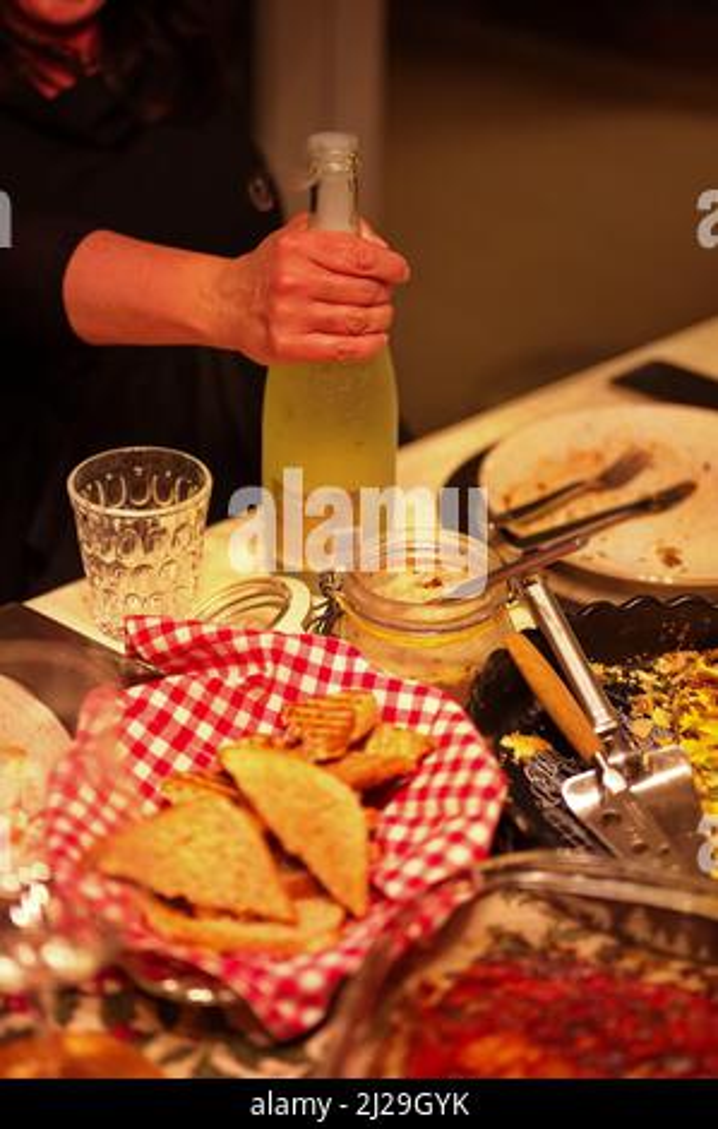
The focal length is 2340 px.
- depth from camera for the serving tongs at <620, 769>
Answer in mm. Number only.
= 1278
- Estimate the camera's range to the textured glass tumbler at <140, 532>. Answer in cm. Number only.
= 146.1
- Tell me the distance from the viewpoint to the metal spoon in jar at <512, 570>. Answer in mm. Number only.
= 1370
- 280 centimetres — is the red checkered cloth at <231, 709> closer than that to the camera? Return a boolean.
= true
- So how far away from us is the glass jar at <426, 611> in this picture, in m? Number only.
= 1.341
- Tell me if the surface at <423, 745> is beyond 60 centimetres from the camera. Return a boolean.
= true
